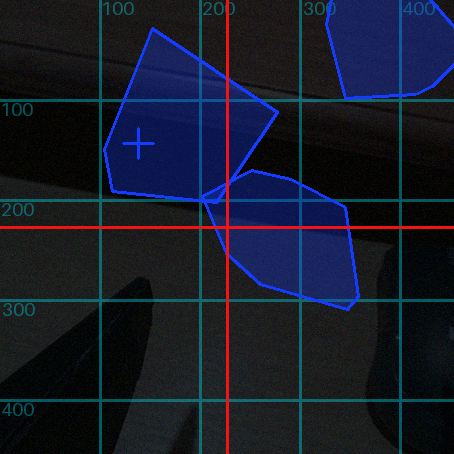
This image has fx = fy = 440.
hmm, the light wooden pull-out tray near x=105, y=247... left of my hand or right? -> Left.
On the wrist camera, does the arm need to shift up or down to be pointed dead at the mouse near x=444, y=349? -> Down.
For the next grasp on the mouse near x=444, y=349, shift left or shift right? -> Right.
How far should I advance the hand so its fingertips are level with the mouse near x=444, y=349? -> Approx. 3.5 cm.
